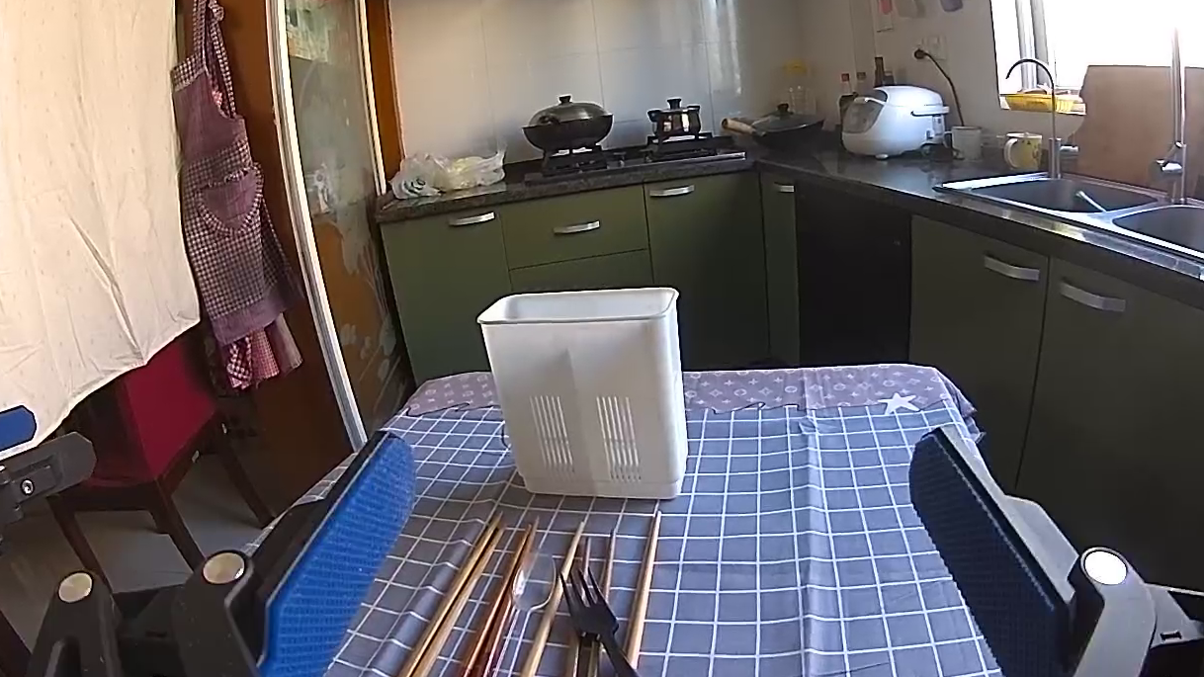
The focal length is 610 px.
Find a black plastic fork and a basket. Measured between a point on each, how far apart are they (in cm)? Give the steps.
Black plastic fork: at (590, 612), depth ≈ 33.3 cm
Basket: at (585, 367), depth ≈ 42.6 cm
Offset across the image ≈ 14.3 cm
Depth offset = 42.6 − 33.3 = 9.3 cm
Straight-line distance = √(offset across the image² + depth offset²) = √(14.3² + 9.3²) = 17.1 cm
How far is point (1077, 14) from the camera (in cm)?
122.8
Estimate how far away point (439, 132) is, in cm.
229.3
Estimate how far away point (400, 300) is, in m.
1.910
